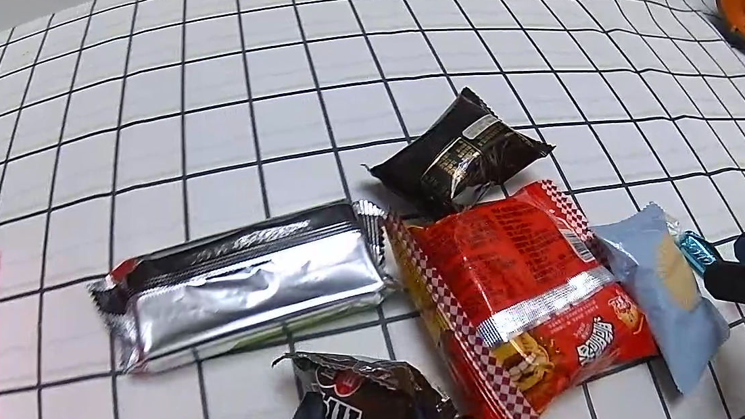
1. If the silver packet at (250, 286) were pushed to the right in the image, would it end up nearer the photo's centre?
yes
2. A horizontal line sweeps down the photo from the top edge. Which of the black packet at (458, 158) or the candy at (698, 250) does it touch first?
the black packet
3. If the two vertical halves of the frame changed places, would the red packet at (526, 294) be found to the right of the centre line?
no
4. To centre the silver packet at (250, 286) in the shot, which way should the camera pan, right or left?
left
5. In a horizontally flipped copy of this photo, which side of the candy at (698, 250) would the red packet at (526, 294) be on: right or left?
right
